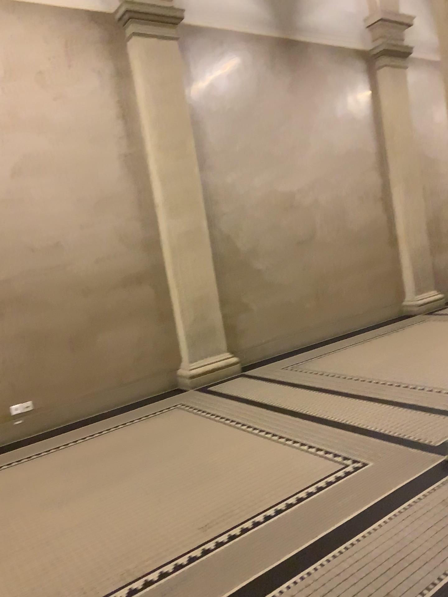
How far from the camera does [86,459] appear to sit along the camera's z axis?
3.95m

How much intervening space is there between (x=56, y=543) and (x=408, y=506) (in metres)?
1.89

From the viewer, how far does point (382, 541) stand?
89.5 inches

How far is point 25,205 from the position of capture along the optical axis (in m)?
4.89

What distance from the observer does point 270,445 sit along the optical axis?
3.66 m

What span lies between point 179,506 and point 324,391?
212cm

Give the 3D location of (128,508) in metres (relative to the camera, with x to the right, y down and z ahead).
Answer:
(-0.57, 1.31, 3.01)

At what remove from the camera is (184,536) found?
2.58 metres

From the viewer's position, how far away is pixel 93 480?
352 centimetres

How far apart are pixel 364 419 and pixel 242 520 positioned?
155 centimetres

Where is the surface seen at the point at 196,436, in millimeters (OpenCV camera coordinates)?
(-222, 1187, 4090)

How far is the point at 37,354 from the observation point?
492 centimetres

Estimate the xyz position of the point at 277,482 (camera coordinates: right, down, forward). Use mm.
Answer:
(334, 1165, 3033)

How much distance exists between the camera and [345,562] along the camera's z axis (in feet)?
7.17

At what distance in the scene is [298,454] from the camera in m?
3.42
